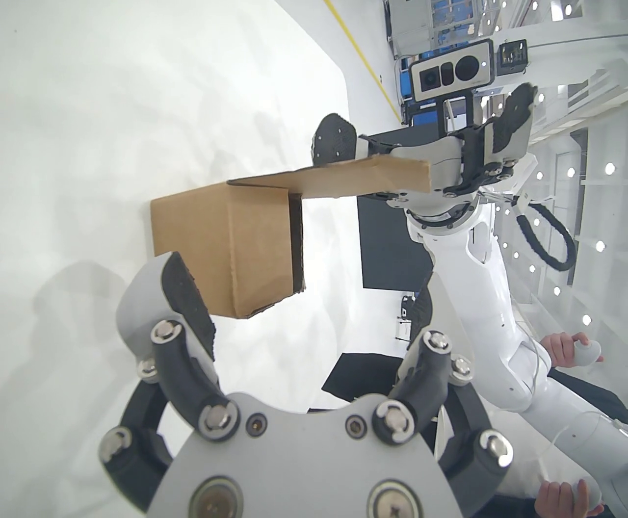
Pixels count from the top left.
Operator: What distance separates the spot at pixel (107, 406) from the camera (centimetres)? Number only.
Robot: 13.8
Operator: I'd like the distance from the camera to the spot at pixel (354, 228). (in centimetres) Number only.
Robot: 57.4
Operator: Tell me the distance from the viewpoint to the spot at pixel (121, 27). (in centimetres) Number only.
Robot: 14.3
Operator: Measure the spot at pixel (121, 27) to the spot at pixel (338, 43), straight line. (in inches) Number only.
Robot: 117.3
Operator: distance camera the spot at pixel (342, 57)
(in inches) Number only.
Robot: 92.0
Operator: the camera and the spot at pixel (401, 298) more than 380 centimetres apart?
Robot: yes
